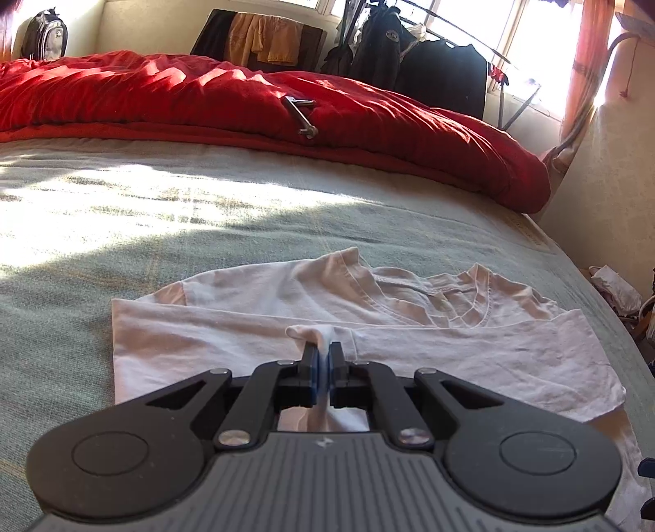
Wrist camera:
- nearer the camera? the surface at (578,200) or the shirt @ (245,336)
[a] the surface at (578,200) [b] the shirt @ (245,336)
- b
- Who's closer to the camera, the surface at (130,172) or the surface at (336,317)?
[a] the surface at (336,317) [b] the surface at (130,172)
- a
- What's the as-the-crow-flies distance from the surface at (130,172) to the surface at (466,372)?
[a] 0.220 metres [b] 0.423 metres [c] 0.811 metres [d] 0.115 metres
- b
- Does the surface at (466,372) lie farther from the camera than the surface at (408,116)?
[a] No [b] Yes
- a
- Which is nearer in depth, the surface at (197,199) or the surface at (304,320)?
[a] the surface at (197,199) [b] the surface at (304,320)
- b
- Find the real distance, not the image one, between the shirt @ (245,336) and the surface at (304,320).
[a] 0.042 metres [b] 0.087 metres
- a
